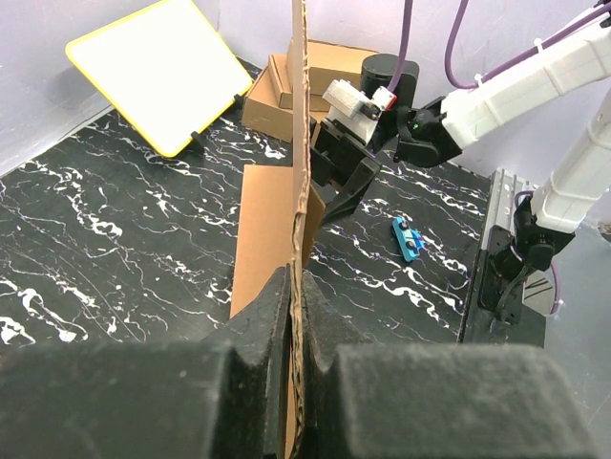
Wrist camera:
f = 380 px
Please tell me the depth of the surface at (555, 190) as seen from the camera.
The depth is 49.6 centimeters.
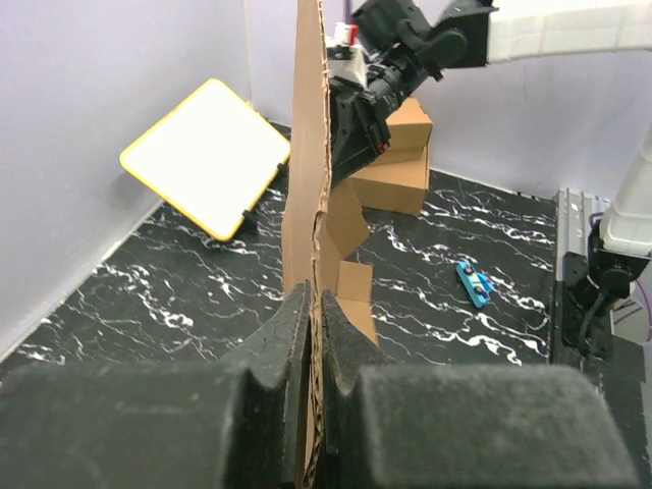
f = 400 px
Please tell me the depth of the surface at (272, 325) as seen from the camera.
The depth is 10.5 centimeters.
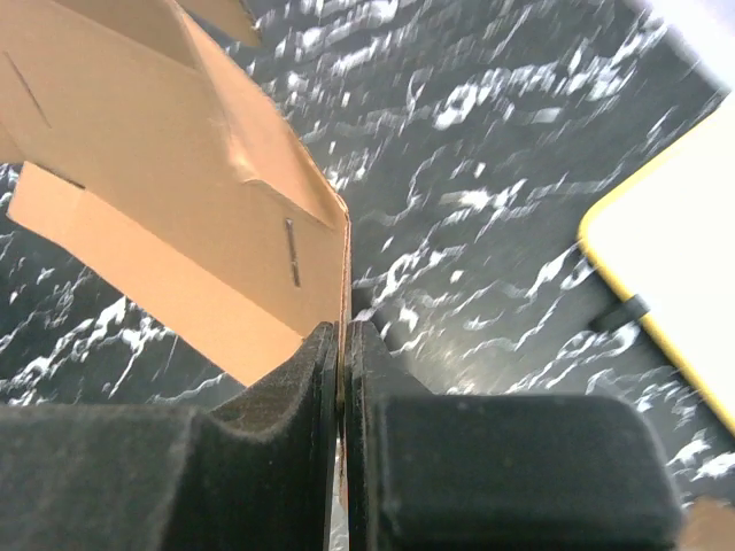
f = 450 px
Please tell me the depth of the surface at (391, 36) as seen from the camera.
The depth is 41.0 centimeters.
